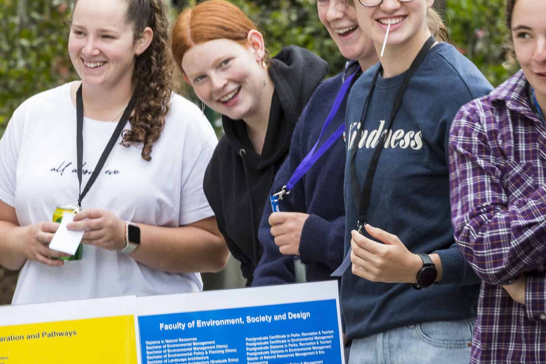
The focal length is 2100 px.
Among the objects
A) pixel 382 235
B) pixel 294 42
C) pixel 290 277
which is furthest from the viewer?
pixel 294 42

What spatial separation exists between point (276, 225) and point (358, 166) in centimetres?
38

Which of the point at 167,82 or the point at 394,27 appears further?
the point at 167,82

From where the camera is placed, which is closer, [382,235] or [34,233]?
[382,235]

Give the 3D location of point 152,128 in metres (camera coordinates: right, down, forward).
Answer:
(-0.36, -0.16, 6.28)

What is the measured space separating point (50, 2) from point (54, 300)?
14091mm

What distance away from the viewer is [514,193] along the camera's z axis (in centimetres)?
470

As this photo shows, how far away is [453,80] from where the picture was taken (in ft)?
16.7

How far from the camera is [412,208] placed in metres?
5.03

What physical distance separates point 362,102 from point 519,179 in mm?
710

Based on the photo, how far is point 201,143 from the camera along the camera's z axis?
6449 millimetres

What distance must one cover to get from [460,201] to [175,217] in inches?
72.5

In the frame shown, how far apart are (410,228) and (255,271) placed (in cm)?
104

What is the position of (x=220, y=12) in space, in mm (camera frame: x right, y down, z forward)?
(-154, -496, 6149)

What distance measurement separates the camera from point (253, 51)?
6234mm

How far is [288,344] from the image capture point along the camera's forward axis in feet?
15.2

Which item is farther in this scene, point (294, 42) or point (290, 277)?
point (294, 42)

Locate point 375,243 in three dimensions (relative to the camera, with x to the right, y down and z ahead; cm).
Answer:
(22, 13, 462)

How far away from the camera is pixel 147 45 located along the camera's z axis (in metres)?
6.45

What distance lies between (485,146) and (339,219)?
2.76 ft

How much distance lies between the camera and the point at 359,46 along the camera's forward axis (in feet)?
19.2

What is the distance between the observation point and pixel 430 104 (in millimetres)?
5038

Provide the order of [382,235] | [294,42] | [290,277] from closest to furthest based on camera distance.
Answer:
[382,235] < [290,277] < [294,42]
